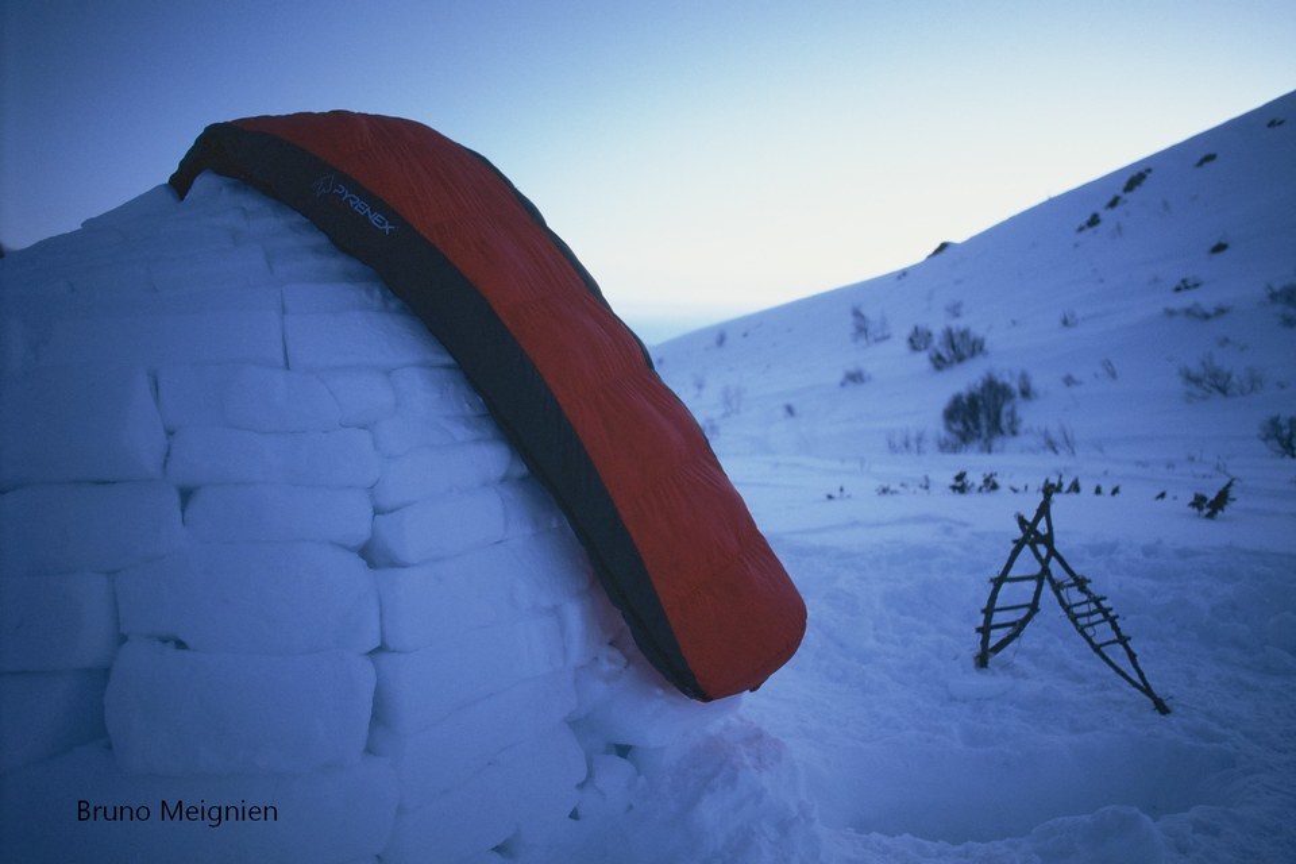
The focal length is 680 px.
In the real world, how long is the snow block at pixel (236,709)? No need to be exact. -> It's 0.6 m long.
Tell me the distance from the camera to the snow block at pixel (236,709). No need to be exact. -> Approximately 1.5 m.
